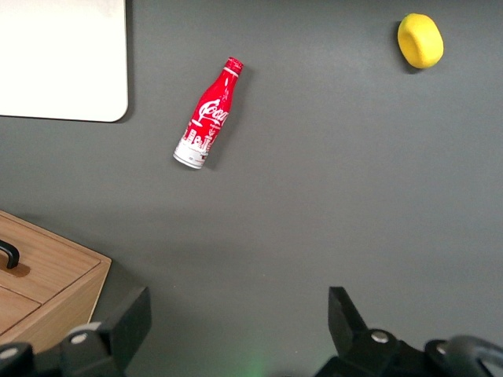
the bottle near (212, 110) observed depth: 48.8 cm.
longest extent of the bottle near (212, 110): 19.2 cm.
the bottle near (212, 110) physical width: 4.9 cm.
